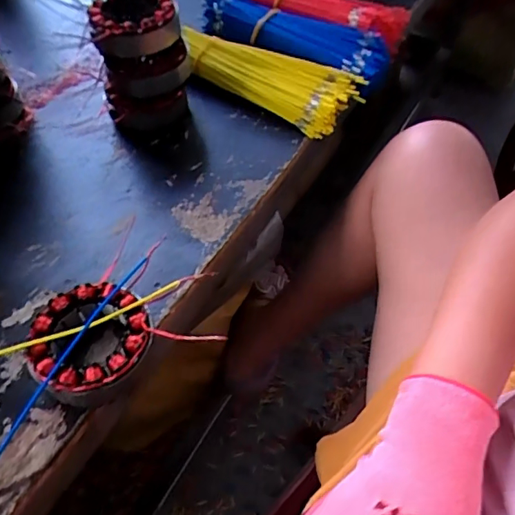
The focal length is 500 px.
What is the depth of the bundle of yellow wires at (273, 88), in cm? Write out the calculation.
Endpoints: (187, 52), (364, 101)
True size ≈ 21.2 cm
Size in the image = √((364 − 187)² + (101 − 52)²) = 184 px
Distance = focal length × true size / size in the image = 500 × 21.2 / 184 = 57.6 cm
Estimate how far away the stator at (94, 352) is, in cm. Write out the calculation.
Endpoints: (26, 351), (148, 351)
True size ≈ 9.0 cm
Size in the image = 148 − 26 = 122 px
Distance = focal length × true size / size in the image = 500 × 9.0 / 122 = 36.9 cm
